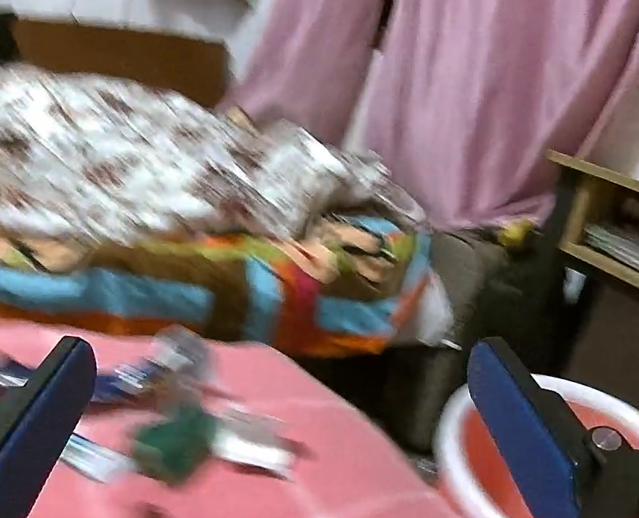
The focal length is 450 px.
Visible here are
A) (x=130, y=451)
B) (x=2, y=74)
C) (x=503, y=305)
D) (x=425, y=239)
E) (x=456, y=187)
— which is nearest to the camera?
(x=130, y=451)

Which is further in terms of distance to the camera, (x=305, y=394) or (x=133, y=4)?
(x=133, y=4)

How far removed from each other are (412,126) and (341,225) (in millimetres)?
573

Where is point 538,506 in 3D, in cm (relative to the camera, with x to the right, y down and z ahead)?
(4.4, 4.9, 7.1)

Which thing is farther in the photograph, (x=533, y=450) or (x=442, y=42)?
(x=442, y=42)

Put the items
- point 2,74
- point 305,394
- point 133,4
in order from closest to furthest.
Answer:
point 305,394 < point 2,74 < point 133,4

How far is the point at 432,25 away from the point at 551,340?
3.211ft

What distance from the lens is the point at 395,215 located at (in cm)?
121.2

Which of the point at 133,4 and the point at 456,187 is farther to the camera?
the point at 133,4

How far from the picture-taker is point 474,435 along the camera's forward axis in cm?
40.6

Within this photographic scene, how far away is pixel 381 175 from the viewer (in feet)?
4.050

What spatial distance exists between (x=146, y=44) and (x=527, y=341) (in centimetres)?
240.6

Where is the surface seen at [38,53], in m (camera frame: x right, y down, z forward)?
(-1.488, -1.073, 1.870)

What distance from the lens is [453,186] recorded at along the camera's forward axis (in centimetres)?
119.4

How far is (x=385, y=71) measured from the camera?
1441 mm

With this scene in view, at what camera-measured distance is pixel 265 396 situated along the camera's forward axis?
12.60 inches

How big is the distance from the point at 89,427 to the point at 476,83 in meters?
1.128

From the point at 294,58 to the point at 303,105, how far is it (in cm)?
18.5

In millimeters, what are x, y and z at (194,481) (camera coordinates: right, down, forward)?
(-65, 123, 219)

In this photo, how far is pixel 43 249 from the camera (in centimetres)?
63.5

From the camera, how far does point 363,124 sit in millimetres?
1624

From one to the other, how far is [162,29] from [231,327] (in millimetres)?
2264

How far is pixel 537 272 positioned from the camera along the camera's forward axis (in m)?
0.724
